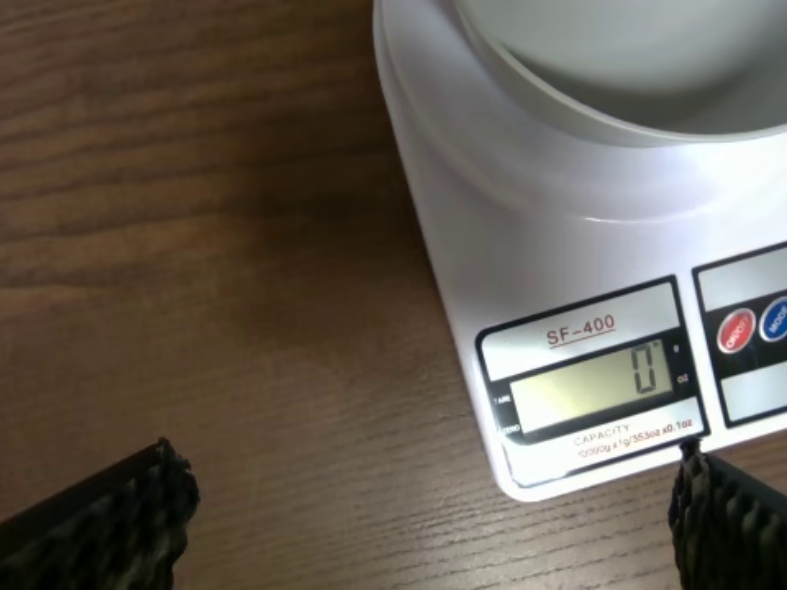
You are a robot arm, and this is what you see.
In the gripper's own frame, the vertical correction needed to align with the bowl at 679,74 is 62 mm up.
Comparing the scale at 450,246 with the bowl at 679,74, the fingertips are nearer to the scale.
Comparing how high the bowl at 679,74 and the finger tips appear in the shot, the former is higher.
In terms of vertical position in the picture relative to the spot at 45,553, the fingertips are further up.
